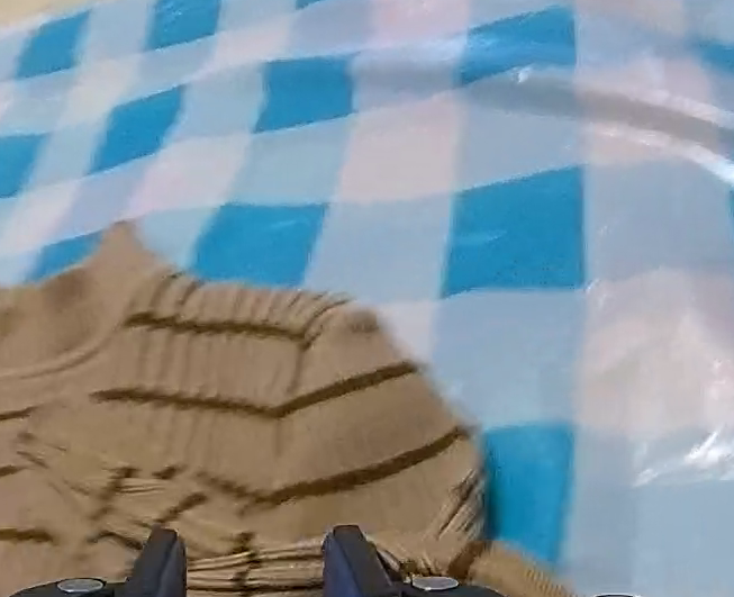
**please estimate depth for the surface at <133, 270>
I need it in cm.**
31.5

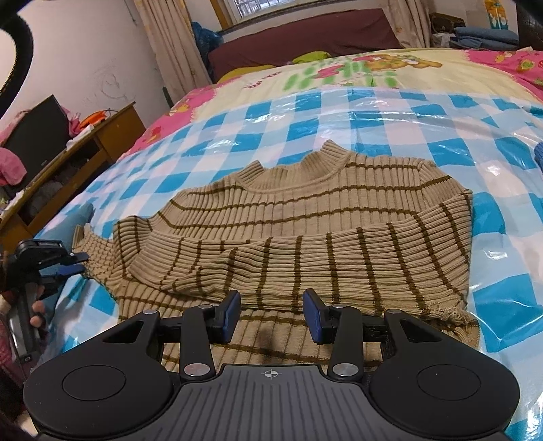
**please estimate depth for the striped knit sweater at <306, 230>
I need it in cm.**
23.7

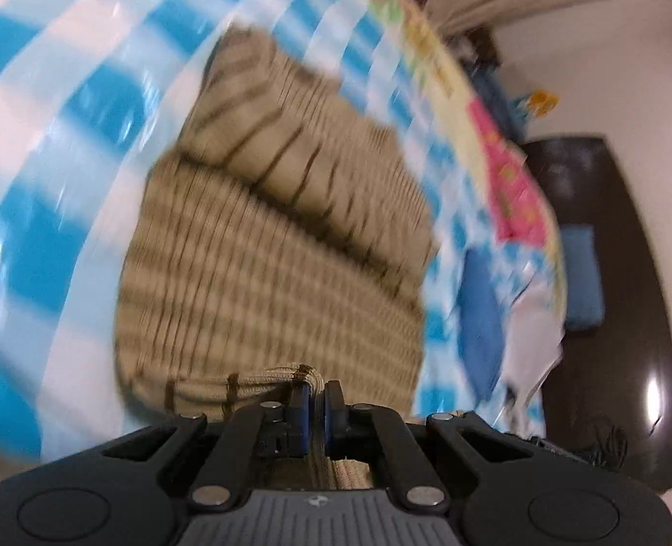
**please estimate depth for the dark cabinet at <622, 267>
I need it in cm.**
105.1

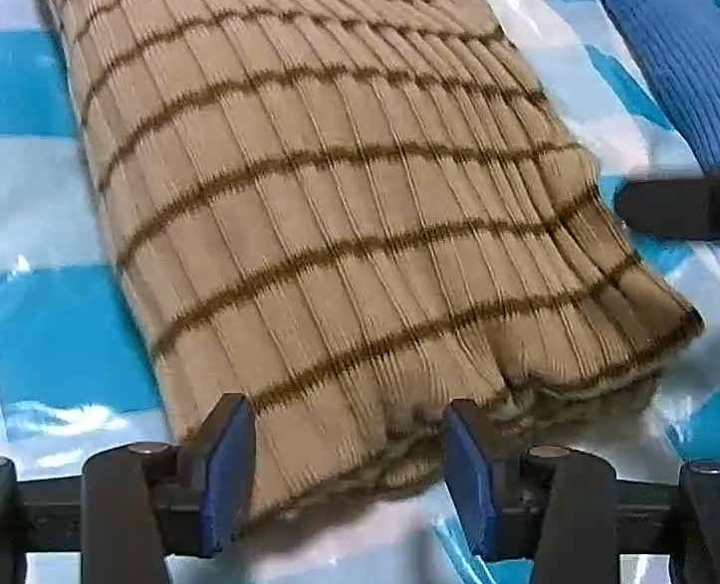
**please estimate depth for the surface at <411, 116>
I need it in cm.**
21.9

